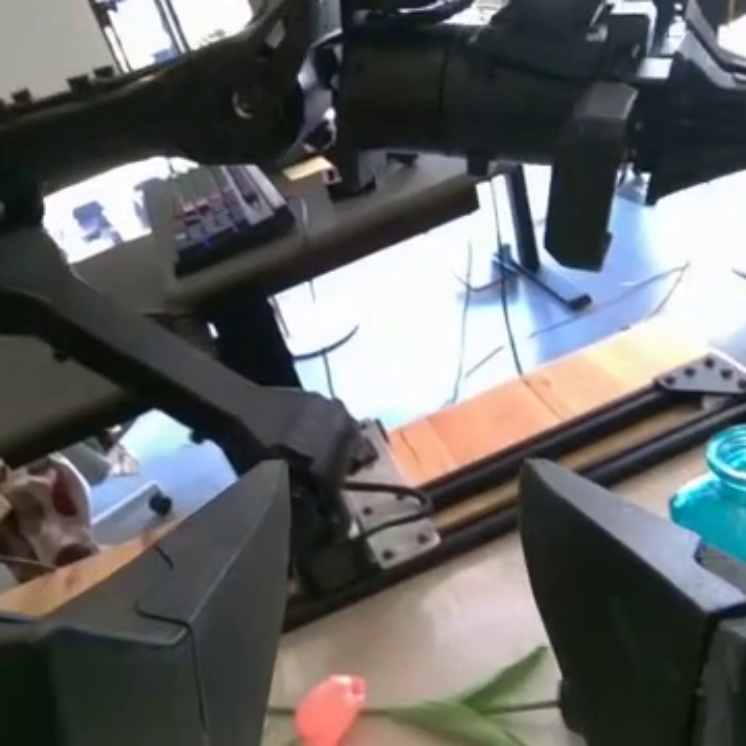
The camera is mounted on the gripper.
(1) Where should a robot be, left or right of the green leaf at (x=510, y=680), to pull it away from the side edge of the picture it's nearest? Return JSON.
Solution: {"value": "left"}
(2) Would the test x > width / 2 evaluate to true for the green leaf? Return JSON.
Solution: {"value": "yes"}
